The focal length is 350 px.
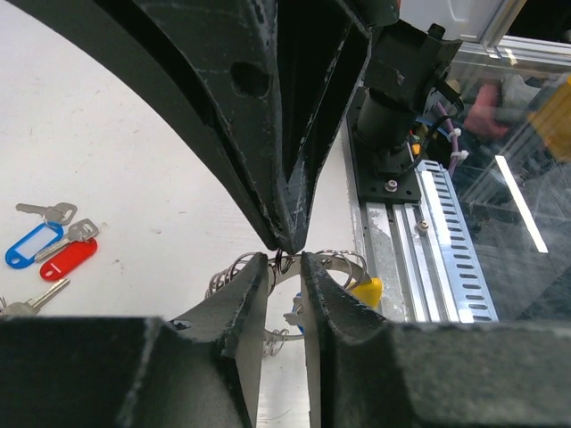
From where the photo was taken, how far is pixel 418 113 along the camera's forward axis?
1.164ft

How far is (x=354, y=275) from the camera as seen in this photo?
6.52 inches

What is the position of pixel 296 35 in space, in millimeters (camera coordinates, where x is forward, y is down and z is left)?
(99, -52, -3)

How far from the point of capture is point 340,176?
392mm

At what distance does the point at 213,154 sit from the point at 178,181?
27.8cm

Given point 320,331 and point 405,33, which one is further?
point 405,33

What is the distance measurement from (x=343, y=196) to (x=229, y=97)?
0.308 meters

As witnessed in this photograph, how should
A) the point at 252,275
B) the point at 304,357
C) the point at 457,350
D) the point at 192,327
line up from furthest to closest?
the point at 304,357 > the point at 252,275 > the point at 192,327 > the point at 457,350

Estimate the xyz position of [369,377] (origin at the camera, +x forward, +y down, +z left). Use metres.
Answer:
(0.047, 0.021, -0.011)

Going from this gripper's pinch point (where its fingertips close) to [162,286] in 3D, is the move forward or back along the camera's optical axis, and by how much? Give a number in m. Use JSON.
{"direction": "forward", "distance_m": 0.143}

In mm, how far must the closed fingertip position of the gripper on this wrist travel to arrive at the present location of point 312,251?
184

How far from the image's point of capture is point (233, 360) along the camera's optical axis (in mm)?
64

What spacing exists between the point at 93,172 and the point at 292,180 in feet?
1.019

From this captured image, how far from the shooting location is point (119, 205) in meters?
0.334

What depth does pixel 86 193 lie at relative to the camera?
0.337 metres

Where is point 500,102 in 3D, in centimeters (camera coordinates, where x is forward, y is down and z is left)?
(52.7, -17.4, -32.7)

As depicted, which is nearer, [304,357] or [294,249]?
[294,249]

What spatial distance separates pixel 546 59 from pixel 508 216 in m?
0.431

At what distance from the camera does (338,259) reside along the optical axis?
0.159 m

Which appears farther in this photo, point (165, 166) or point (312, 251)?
point (165, 166)

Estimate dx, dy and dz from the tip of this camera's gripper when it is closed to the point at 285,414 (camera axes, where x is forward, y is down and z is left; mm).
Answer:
(99, 123, 0)

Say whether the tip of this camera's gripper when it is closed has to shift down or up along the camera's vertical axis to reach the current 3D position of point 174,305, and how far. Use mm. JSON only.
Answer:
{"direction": "down", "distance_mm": 54}

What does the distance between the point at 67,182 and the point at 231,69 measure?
0.342m

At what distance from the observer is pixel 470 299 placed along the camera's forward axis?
1.059ft

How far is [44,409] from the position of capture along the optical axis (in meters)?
0.029

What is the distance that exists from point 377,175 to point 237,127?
1.074ft

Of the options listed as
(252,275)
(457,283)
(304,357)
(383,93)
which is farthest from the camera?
(383,93)
